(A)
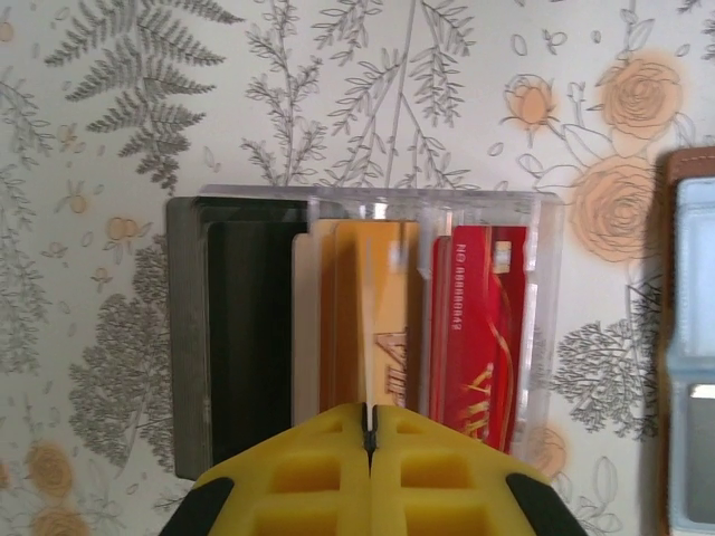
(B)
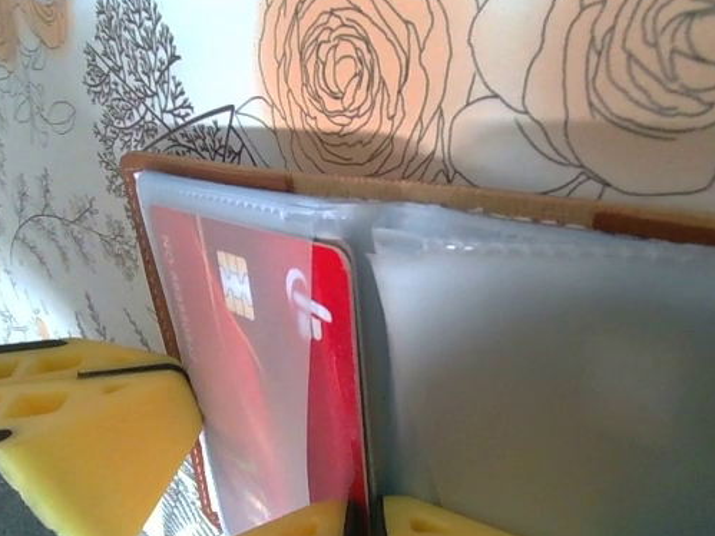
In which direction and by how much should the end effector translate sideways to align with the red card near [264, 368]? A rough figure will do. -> Left: 2 centimeters
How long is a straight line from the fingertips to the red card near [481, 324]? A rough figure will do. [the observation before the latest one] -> 6 centimeters
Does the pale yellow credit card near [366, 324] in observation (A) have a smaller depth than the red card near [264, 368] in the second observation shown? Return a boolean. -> False
